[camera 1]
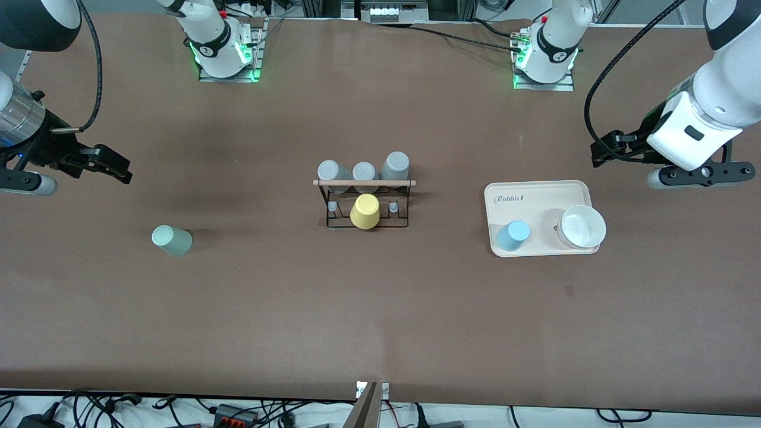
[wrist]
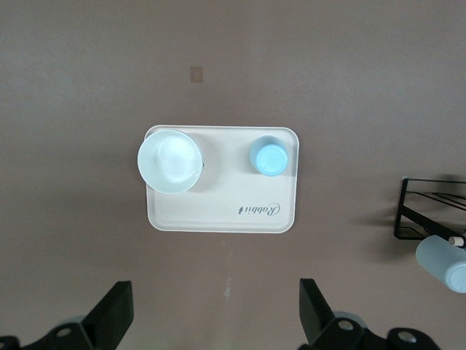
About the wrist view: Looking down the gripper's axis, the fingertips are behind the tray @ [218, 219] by 432 mm.
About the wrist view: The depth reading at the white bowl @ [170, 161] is 559 mm.
